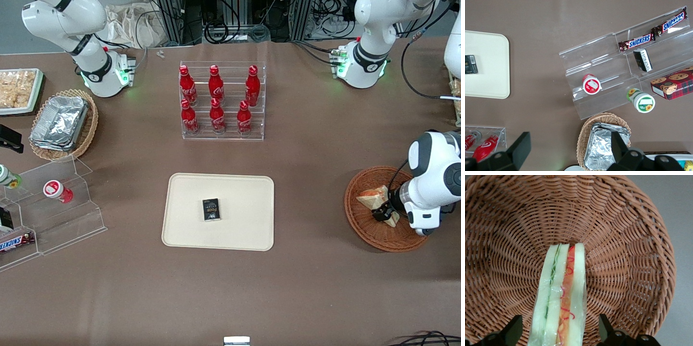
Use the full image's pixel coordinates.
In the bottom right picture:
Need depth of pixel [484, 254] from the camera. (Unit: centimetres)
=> around 20.3 cm
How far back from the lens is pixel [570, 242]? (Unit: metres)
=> around 0.197 m
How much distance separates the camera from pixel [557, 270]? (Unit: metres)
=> around 0.159 m
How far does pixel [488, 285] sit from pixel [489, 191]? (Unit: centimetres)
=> around 13.8 cm
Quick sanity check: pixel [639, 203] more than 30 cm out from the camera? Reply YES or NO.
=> NO
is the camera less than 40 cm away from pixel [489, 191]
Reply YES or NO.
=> YES
